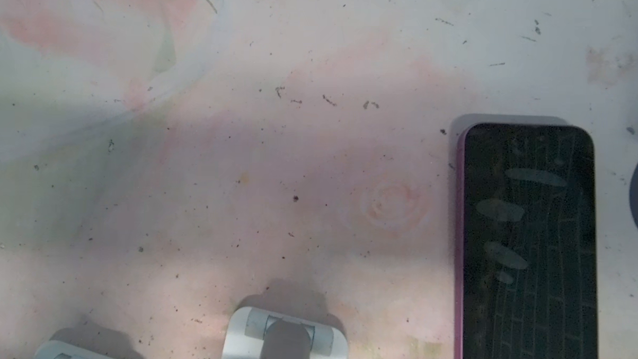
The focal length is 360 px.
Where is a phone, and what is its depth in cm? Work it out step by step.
Pixel: (525, 216)
Endpoints: (457, 270), (595, 270)
Span in the image = 595 - 457 = 138 px
Real span ≈ 7.3 cm
Depth = focal length * real span / span in the image = 360 * 7.3 / 138 = 19.0 cm
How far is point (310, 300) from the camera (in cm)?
20.5
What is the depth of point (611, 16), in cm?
21.8
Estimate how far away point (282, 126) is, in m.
0.22
